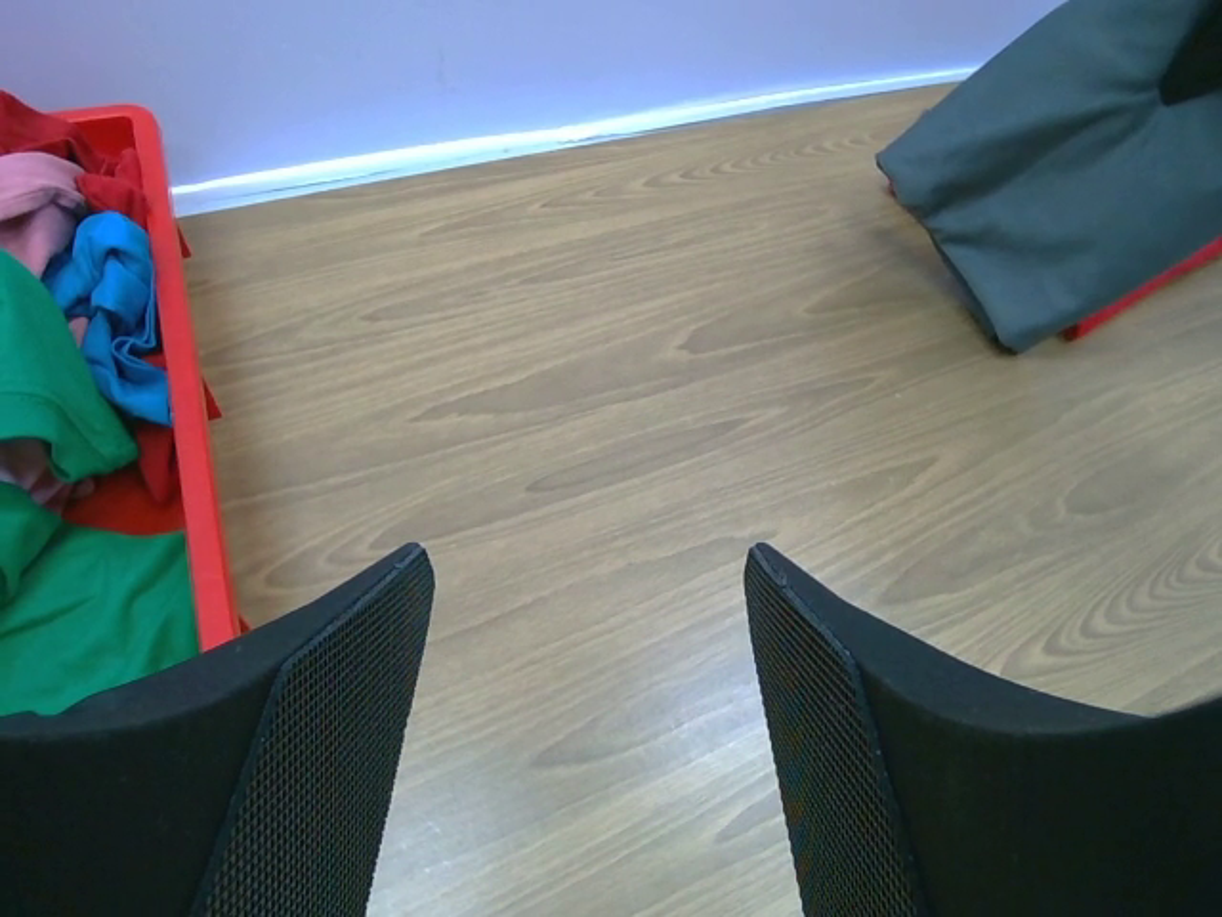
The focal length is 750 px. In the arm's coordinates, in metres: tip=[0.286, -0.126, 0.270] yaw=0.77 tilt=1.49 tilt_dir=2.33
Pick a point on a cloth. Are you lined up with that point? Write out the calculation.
Cloth: at (100, 281)
Where the gripper would land if it went straight down: (548, 811)
Gap right in the image ≈ -0.249 m
Gap up in the image ≈ 0.230 m
Image right, in the arm's axes = (cos(yaw), sin(yaw)) = (cos(0.77), sin(0.77)) = (0.718, 0.696)
Image up, in the arm's axes = (-sin(yaw), cos(yaw)) = (-0.696, 0.718)
Move = gap right × image right + gap up × image up = -0.249 × (0.718, 0.696) + 0.230 × (-0.696, 0.718) = (-0.339, -0.008) m
New position = tip + move = (0.286, -0.126) + (-0.339, -0.008) = (-0.053, -0.134) m
Length of the move = √((-0.339)² + (-0.008)²) = 0.339 m
Lined up (within 0.02 m)? 0.339 ≥ 0.02, so no
